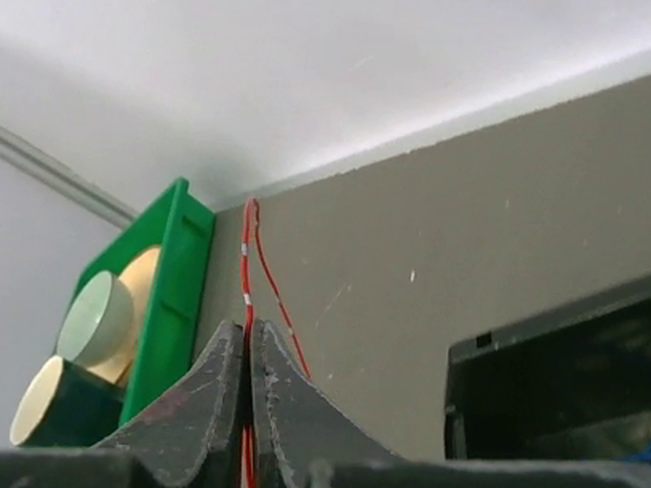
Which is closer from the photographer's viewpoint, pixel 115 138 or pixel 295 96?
pixel 295 96

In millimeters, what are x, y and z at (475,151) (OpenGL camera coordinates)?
(104, 65, -451)

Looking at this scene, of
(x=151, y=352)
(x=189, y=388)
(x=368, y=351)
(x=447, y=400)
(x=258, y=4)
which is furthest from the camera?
(x=151, y=352)

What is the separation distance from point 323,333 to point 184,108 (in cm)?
30.5

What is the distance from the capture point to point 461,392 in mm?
278

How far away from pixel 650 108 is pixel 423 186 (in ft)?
0.524

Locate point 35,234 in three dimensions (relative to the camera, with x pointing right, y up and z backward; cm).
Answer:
(-41.8, 1.4, -86.7)

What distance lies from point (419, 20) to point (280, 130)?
21.4 cm

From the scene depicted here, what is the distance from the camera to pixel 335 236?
1.739 ft

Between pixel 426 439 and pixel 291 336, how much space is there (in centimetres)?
17.2

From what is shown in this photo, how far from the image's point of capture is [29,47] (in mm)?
631

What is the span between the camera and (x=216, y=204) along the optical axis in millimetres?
800

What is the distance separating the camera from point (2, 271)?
0.833 metres

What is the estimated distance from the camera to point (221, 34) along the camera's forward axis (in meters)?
0.519

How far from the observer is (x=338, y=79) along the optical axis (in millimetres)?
523

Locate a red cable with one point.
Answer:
(245, 260)

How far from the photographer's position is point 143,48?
1.876 feet

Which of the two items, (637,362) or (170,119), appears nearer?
(637,362)
